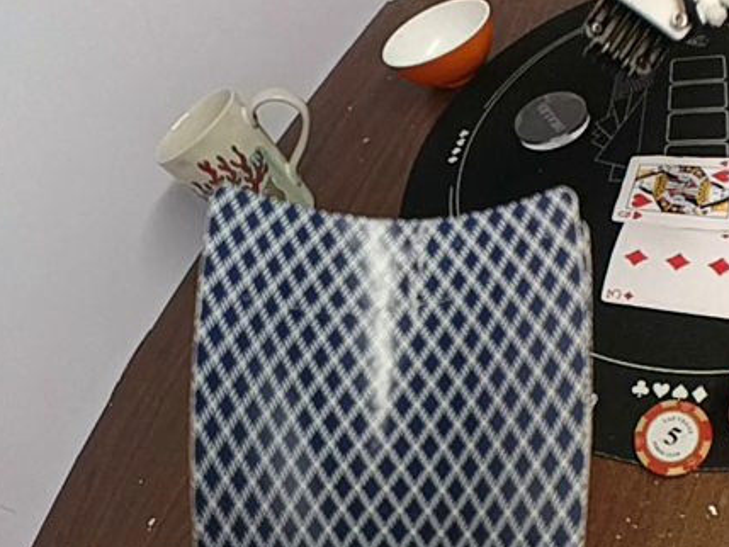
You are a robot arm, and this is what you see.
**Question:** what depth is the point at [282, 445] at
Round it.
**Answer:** about 0.07 m

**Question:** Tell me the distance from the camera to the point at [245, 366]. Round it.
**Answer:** about 0.07 m

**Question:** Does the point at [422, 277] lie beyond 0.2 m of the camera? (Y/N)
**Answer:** N

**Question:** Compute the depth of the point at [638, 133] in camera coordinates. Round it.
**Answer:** about 0.38 m

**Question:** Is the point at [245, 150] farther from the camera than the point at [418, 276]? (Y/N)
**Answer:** Y

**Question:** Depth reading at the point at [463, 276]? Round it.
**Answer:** about 0.08 m

